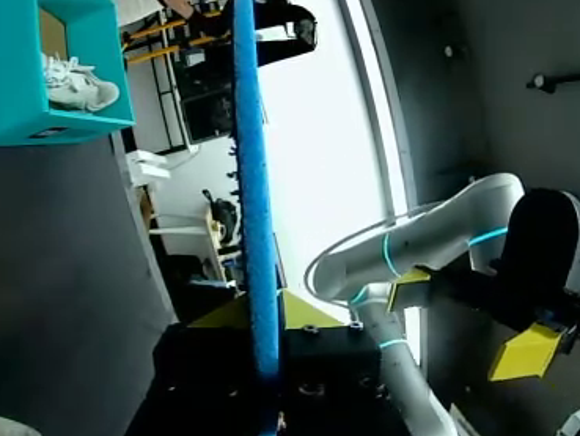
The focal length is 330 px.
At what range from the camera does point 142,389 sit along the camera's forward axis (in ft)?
2.04

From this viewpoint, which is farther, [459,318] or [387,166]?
[459,318]

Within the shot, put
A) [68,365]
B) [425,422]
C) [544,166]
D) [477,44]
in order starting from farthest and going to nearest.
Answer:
[477,44] > [544,166] > [425,422] > [68,365]

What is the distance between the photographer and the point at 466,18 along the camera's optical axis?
2.31 m

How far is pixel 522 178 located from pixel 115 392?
3032 mm

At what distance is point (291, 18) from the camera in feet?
6.74

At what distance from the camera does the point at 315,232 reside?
3369 mm

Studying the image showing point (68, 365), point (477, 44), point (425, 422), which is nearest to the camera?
point (68, 365)

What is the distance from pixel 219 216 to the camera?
9.528 ft

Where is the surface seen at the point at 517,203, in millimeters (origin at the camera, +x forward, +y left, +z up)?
(221, -182, 4)

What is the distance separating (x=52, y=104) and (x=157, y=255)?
286.5cm

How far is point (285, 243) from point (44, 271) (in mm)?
2938

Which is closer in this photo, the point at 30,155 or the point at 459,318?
the point at 30,155

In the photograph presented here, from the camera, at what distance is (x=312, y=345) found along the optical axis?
8.1 centimetres

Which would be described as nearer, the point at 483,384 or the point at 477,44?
the point at 477,44

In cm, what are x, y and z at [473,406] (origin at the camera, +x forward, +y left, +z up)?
(339.6, -242.1, -260.4)

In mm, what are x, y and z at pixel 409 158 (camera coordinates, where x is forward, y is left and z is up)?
(3048, -1166, 550)

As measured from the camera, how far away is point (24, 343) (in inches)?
12.21

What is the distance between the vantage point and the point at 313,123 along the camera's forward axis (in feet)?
10.34

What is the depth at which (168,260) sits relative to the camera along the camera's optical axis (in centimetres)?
306.2

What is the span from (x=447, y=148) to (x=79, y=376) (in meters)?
3.44

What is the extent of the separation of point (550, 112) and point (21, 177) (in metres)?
2.83

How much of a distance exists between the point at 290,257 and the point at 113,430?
2.94 metres
